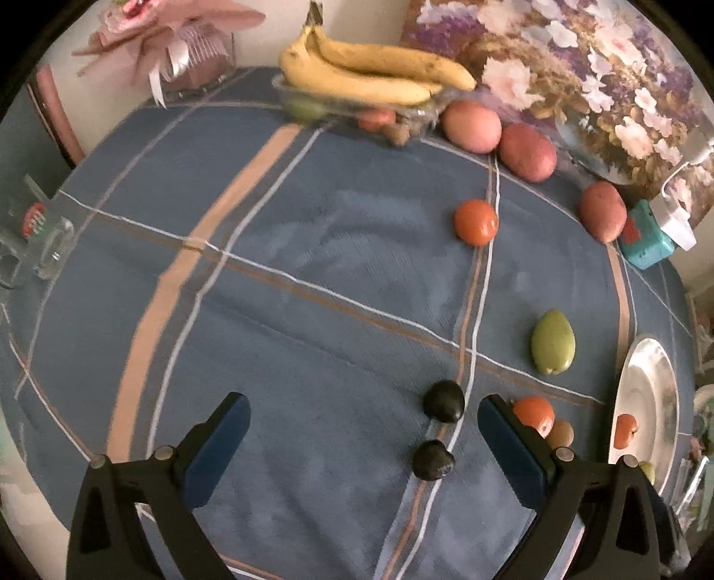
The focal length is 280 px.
> the depth at pixel (336, 187)? I need it in centimetres. Round it. Return JSON.
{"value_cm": 22}
> What's the camera's distance to pixel (269, 369)? I need it in centimetres. Round it. Return JSON.
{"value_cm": 16}
> What's the as-the-crow-flies distance from pixel (321, 255) to pixel (336, 187)? I need it in centimetres. Round it. Return JSON.
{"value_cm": 7}
> is pixel (404, 165) nearer to camera compared to pixel (321, 255)
Return JSON.
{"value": false}
> Find the distance between pixel (162, 403) and the camera. I need it in centimetres. Round it. Return JSON.
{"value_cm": 14}
